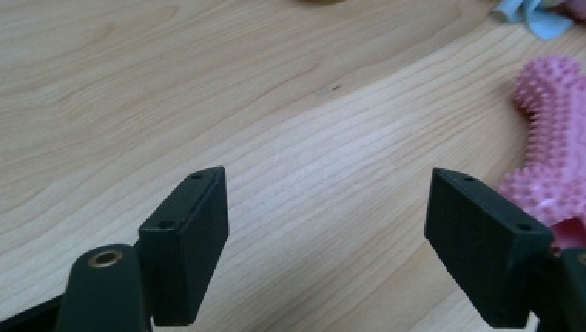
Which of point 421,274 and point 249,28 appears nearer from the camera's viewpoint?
point 421,274

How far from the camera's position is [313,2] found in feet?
0.78

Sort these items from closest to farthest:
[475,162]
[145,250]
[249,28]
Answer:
[145,250] → [475,162] → [249,28]

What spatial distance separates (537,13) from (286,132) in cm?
22.3

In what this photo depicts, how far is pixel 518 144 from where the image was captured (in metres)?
0.19

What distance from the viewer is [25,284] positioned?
0.426 feet

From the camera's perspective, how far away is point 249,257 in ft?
0.47

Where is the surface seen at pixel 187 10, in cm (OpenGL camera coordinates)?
(-7.0, 10.3, -22.4)

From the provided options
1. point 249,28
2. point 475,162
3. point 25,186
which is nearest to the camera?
point 25,186

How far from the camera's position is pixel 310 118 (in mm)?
184

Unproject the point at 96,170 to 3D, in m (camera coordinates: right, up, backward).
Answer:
(-0.092, -0.002, -0.157)

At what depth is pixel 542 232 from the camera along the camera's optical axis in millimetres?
65

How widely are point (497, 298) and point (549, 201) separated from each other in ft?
0.32

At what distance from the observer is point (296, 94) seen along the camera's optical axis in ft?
0.63

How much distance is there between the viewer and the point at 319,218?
0.506 feet

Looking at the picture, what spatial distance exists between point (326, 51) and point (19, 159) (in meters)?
0.17

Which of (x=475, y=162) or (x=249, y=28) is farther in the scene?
(x=249, y=28)

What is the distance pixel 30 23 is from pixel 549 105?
301mm

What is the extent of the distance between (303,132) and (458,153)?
0.09 metres

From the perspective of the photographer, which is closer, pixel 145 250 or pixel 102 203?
pixel 145 250

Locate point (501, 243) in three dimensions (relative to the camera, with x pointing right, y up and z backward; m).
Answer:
(0.044, -0.016, -0.069)

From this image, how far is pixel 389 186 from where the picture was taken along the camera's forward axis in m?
0.17

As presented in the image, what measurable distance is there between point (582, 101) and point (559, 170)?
50 millimetres
